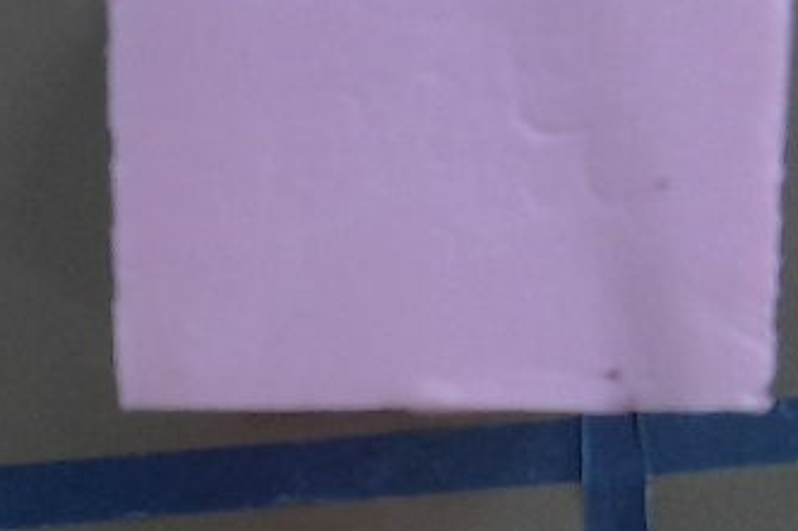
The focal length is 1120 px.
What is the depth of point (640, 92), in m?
0.10
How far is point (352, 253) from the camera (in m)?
0.10
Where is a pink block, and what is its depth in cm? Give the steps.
Pixel: (450, 75)
Endpoints: (111, 114), (784, 114)
Size in pixels = 784 - 111 = 673 px
Actual size ≈ 6.2 cm
Depth = focal length * actual size / size in pixels = 1120 * 6.2 / 673 = 10.3 cm
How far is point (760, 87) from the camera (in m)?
0.10
